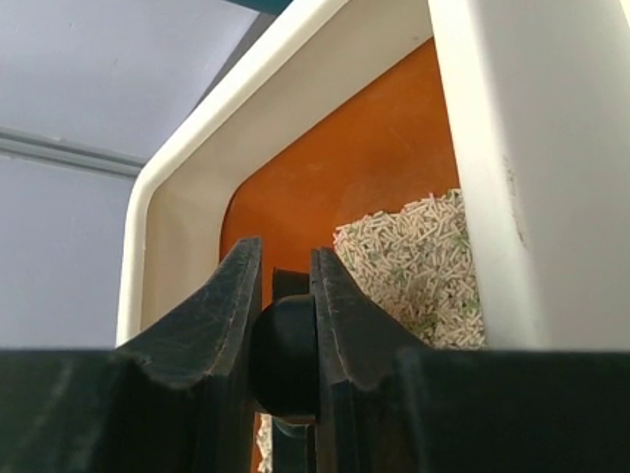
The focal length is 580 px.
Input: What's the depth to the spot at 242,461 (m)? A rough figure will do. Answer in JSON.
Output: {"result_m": 0.09}
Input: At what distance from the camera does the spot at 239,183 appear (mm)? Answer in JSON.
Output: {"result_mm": 325}
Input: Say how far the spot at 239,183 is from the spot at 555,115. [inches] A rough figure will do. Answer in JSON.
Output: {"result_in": 9}
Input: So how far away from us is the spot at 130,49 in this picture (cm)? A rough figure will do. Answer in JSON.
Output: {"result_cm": 70}
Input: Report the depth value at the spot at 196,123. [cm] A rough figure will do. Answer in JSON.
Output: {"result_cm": 25}
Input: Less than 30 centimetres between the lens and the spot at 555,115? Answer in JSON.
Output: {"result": true}
